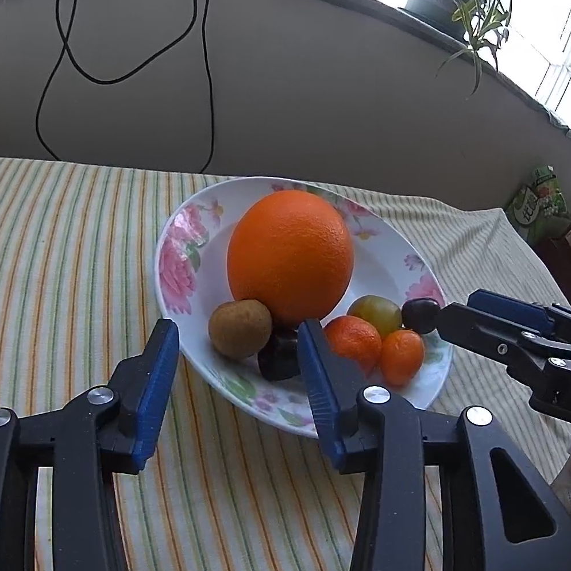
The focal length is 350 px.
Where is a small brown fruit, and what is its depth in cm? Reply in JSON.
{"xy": [240, 326], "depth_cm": 14.0}
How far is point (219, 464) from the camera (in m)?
0.130
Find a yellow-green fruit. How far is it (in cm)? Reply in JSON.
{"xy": [371, 308], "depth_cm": 18.0}
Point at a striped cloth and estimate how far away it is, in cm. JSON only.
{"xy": [14, 272], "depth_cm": 16.9}
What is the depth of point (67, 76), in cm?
36.5
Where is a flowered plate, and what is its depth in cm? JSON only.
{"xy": [192, 243], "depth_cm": 19.1}
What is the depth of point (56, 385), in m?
0.136
